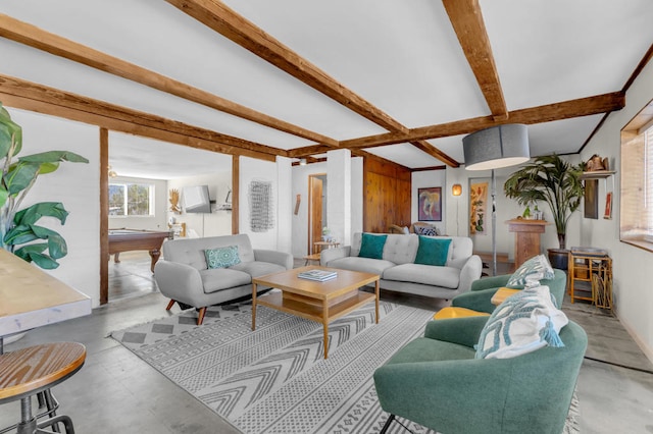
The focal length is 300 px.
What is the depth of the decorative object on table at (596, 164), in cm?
352.9
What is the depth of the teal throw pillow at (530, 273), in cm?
208.4
